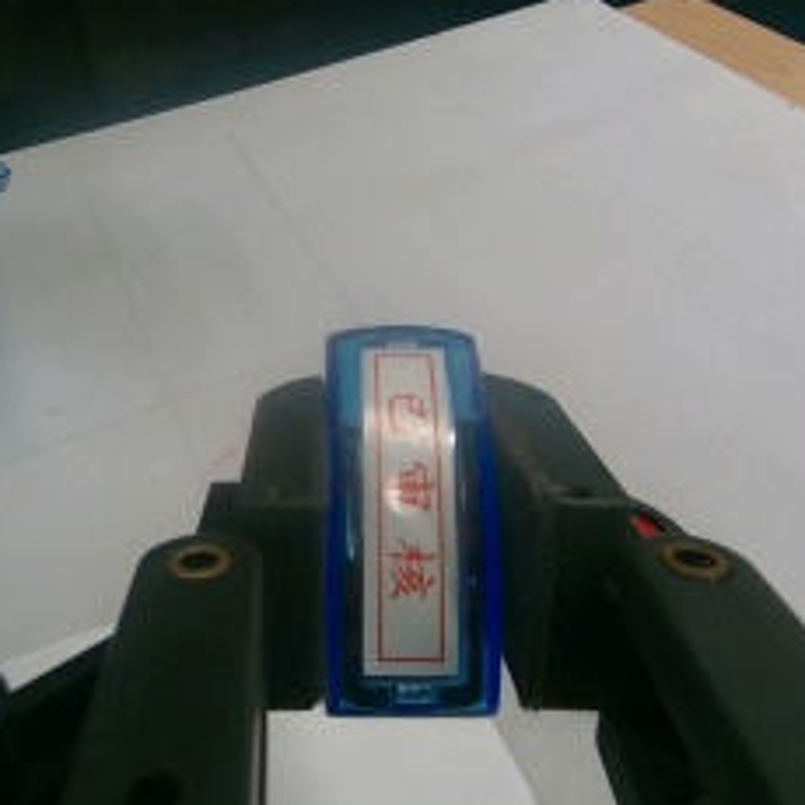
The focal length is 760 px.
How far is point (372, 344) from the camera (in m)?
0.099
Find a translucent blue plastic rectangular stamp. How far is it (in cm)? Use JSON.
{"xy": [411, 512], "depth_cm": 8.7}
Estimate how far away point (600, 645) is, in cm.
7.6
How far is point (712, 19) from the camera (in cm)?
53.3
